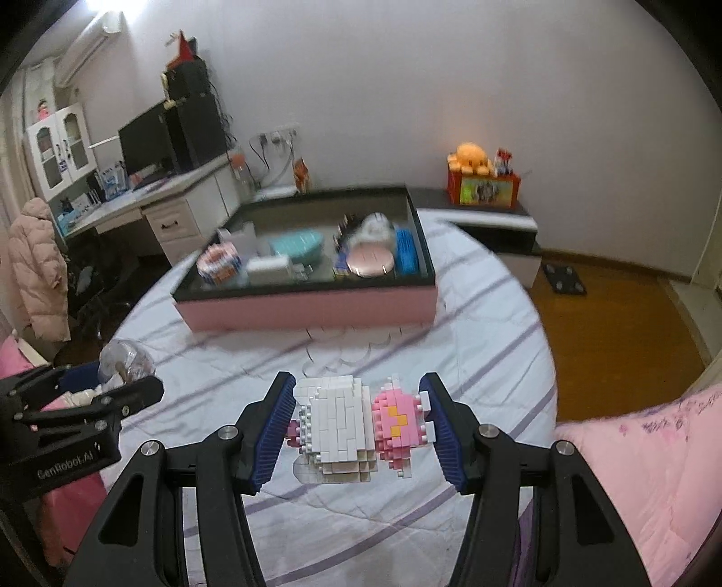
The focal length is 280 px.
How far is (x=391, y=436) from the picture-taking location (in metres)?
0.090

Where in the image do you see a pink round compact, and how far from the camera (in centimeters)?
[372, 262], 25.9 centimeters

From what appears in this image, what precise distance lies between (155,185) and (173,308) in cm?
122.4

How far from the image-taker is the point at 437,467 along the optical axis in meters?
0.168

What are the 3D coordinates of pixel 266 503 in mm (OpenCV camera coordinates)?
(-64, 141, 159)

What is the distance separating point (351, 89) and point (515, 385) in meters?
1.375

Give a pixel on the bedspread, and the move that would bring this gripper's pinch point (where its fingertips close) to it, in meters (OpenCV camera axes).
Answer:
[361,519], offset (0.003, 0.103, 0.017)

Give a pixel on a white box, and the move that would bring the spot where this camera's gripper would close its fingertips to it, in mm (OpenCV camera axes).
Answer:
(269, 269), offset (-97, -81, 168)

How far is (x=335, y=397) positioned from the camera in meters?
0.100

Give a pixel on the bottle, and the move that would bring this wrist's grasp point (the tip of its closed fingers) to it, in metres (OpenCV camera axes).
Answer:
(124,361), offset (-0.154, -0.002, 0.006)

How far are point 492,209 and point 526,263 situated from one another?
291 mm

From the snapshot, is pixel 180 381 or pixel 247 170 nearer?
pixel 180 381

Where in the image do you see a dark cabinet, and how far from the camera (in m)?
[487, 221], 1.031 m

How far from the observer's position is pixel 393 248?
309 millimetres

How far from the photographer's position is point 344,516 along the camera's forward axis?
5.88 inches

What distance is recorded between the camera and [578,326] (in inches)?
41.49

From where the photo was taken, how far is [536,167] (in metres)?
1.105

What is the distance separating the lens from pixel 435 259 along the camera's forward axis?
1.116 ft

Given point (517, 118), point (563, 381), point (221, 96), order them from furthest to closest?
point (221, 96) > point (517, 118) > point (563, 381)

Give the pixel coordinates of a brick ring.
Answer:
(219,267)

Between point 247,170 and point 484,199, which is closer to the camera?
point 484,199

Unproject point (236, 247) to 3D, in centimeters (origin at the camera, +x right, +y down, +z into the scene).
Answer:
(-16.3, -8.5, 35.0)

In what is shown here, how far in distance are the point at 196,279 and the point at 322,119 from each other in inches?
48.09
